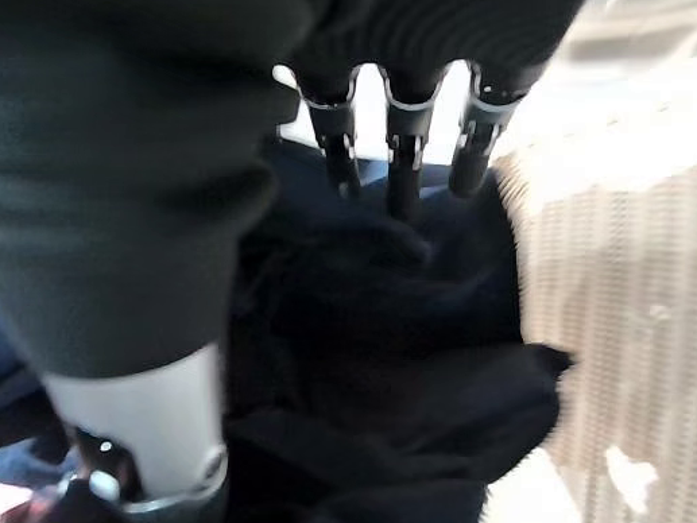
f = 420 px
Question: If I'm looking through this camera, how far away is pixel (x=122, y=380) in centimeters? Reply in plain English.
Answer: 6.9 cm from the camera.

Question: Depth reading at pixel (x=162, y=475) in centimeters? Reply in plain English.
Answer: It's about 7.8 cm away.

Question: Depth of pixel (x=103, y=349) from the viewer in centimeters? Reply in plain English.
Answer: It's roughly 6.6 cm from the lens.

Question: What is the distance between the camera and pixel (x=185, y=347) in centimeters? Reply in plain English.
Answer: About 7.1 cm from the camera.

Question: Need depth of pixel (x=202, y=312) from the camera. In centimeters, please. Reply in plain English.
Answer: Somewhere near 7.0 cm.

